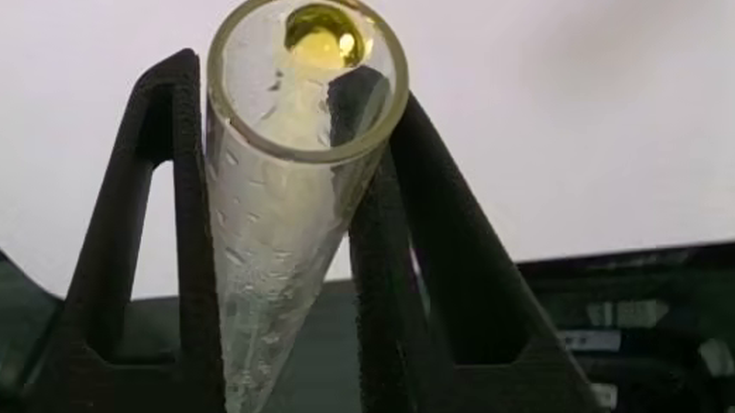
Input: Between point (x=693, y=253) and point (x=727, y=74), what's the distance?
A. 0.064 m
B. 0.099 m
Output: B
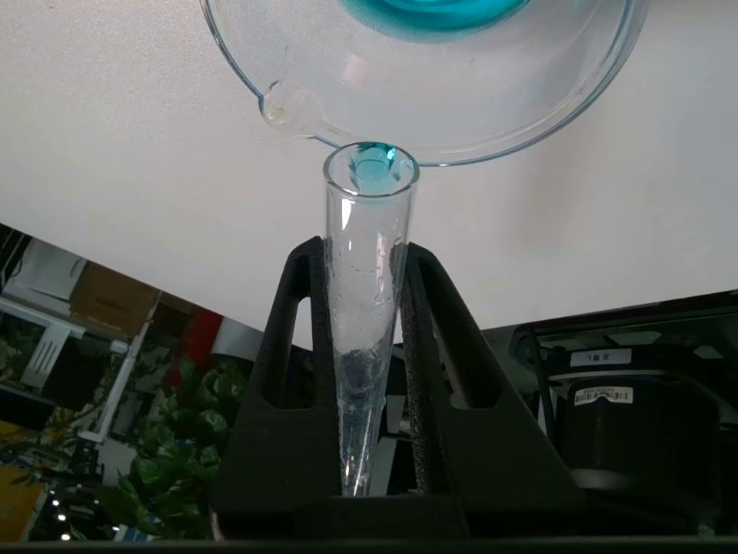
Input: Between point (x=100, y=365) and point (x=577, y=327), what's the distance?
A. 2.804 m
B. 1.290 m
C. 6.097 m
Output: A
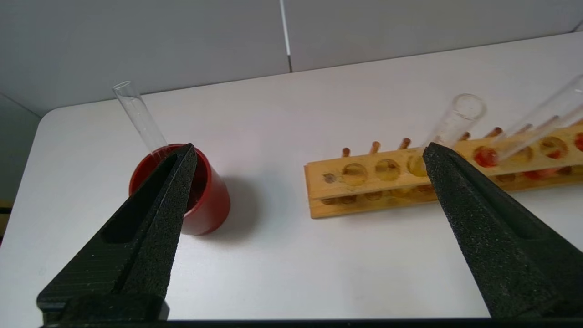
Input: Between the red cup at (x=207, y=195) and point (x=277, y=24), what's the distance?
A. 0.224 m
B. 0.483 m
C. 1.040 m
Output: A
